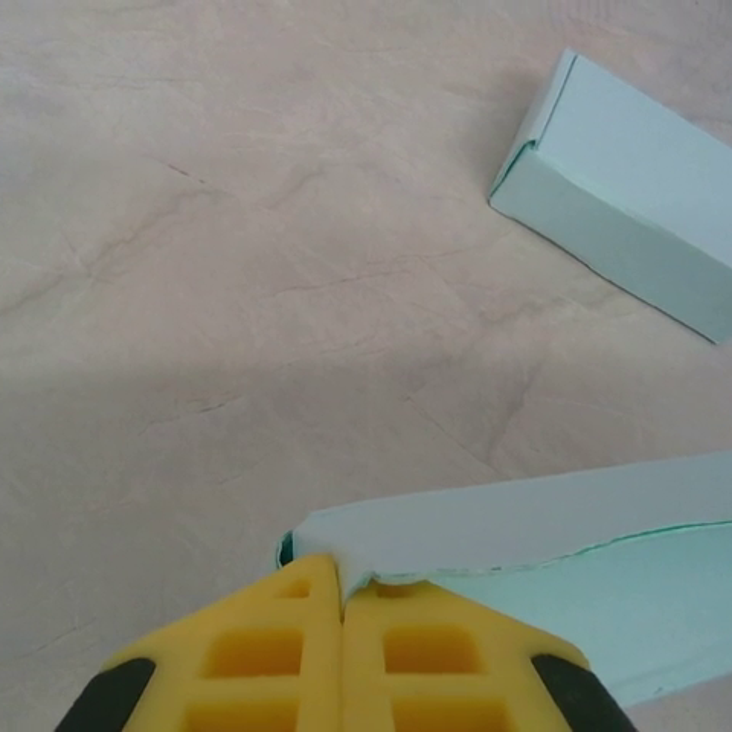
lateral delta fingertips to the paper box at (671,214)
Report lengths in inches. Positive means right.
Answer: 6.6
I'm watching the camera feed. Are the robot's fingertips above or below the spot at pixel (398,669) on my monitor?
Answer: above
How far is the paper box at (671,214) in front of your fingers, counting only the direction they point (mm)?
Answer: 231
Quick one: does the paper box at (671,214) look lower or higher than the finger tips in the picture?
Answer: higher
